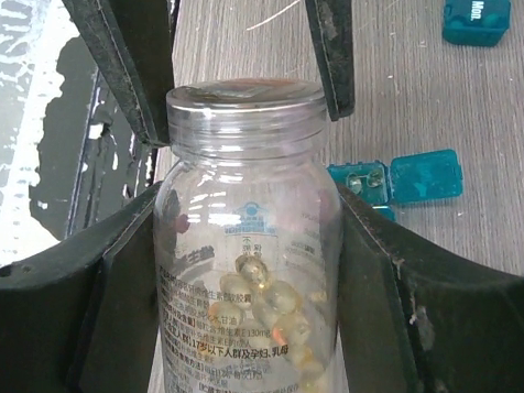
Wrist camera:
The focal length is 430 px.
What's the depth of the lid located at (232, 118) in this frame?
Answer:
3.6 inches
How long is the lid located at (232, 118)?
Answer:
1.4 inches
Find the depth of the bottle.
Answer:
3.7 inches
